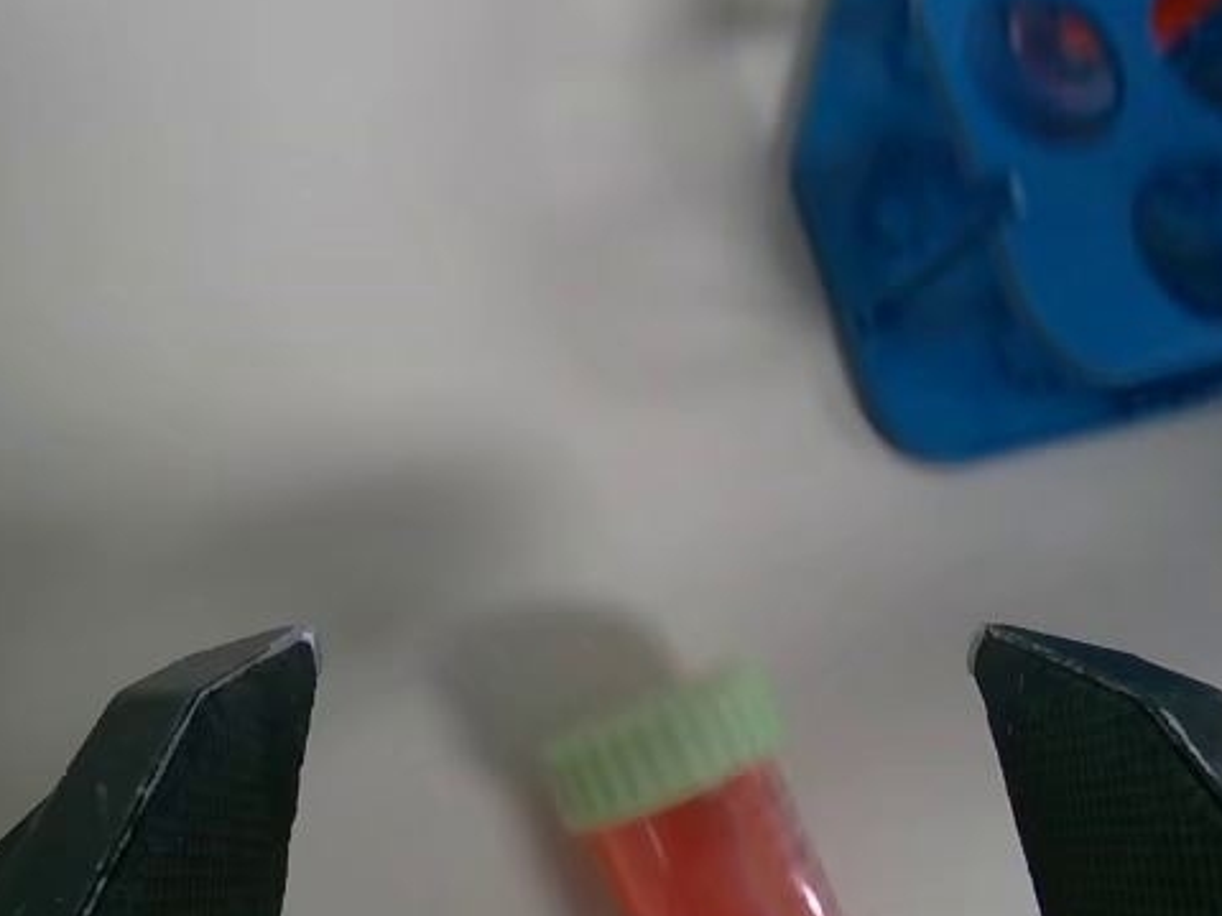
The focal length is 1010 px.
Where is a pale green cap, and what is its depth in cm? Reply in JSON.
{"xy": [672, 748], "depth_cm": 13.5}
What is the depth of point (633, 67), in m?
0.19
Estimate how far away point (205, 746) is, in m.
0.07
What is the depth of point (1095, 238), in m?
0.16
